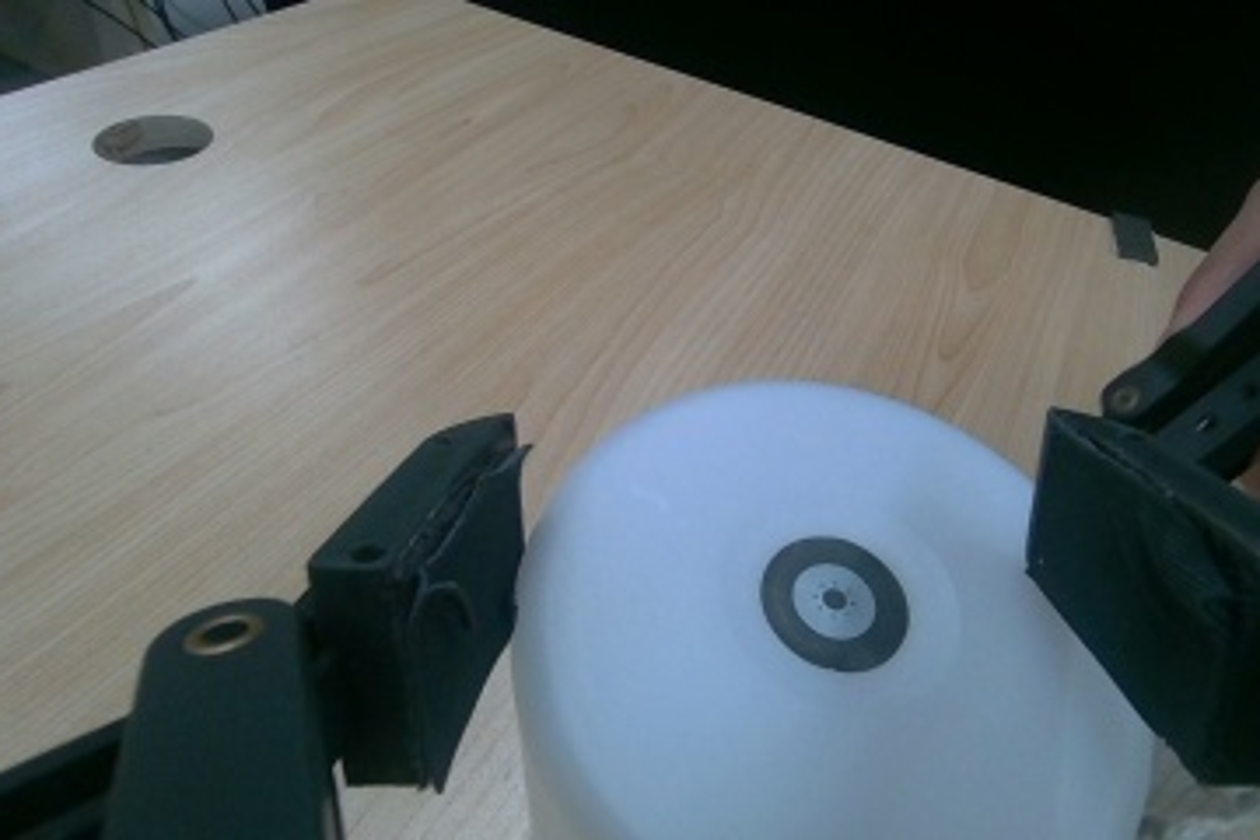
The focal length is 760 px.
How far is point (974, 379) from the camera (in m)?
0.32
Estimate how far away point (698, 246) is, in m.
0.36
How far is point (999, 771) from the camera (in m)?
0.07
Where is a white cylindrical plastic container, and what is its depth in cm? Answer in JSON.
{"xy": [803, 666], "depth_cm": 9.1}
